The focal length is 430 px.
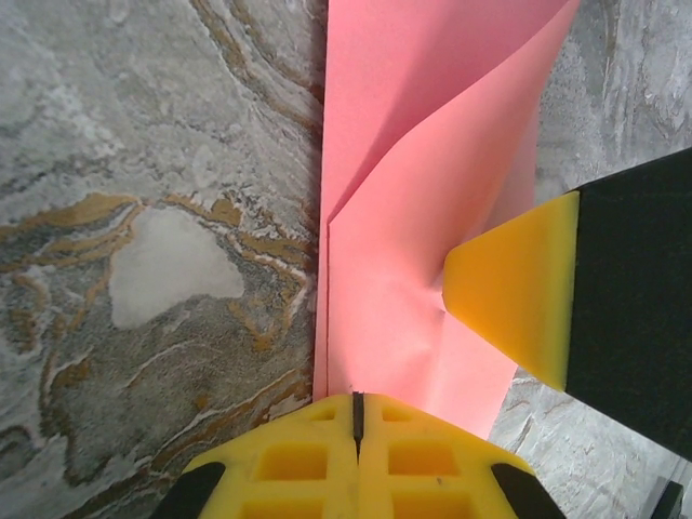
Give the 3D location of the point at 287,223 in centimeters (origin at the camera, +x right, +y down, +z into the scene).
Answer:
(-1.2, -0.7, 8.1)

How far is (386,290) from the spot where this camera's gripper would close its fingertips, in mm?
29

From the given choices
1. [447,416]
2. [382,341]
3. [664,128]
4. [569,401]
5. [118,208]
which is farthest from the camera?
[664,128]

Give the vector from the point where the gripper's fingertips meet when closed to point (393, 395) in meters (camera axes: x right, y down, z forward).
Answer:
(0.009, -0.002, 0.011)

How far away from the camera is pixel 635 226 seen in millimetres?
67

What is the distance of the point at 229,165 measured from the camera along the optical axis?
0.072 meters

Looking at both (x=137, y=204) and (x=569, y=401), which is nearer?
(x=137, y=204)

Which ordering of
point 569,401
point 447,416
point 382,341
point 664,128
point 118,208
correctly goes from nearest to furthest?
point 118,208 → point 382,341 → point 447,416 → point 569,401 → point 664,128

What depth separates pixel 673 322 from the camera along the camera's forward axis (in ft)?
0.209

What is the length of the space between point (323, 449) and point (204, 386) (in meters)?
0.023

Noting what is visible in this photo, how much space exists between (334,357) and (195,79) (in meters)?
0.059

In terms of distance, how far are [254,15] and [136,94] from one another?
0.083 ft

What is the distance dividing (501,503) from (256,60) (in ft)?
0.252

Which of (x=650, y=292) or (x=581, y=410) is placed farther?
(x=581, y=410)

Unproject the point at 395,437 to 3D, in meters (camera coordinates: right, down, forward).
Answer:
(0.007, 0.030, 0.070)

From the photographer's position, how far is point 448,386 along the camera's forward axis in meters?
0.121

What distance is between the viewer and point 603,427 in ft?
0.769

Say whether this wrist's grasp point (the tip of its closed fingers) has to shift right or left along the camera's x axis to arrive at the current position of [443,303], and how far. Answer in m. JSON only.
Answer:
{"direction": "right", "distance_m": 0.022}

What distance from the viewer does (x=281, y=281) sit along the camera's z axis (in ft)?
0.268

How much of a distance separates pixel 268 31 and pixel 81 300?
5.3cm

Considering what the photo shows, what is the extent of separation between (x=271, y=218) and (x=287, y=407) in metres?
0.038

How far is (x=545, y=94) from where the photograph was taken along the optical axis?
0.473 feet

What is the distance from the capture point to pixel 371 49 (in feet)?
0.287

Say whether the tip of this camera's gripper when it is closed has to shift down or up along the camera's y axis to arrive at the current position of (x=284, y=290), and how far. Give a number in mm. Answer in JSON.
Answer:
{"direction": "up", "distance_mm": 29}

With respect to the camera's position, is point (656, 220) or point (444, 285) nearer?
point (656, 220)

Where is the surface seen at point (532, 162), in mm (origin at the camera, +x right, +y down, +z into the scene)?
(61, -33, 142)

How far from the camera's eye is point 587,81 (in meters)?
0.166
